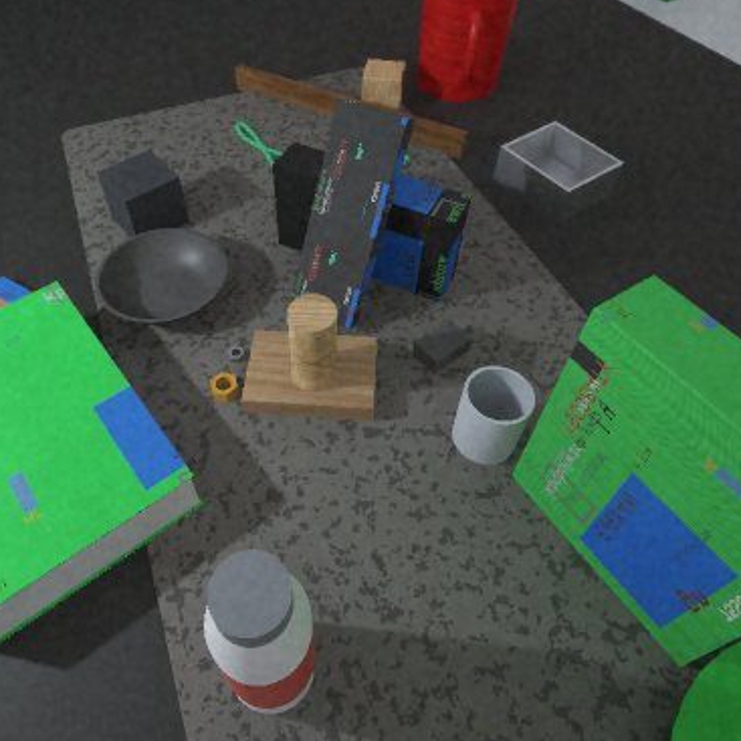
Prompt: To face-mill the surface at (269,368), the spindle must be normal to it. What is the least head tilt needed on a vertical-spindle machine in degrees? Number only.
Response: 0

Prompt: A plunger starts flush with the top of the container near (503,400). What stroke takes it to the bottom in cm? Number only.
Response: 4.4

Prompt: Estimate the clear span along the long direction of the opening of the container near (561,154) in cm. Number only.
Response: 6.7

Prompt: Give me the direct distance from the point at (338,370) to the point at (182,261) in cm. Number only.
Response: 15.8

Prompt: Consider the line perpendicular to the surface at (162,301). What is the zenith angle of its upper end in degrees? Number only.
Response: 0

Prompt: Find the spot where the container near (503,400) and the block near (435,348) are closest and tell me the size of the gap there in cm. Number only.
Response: 3.3

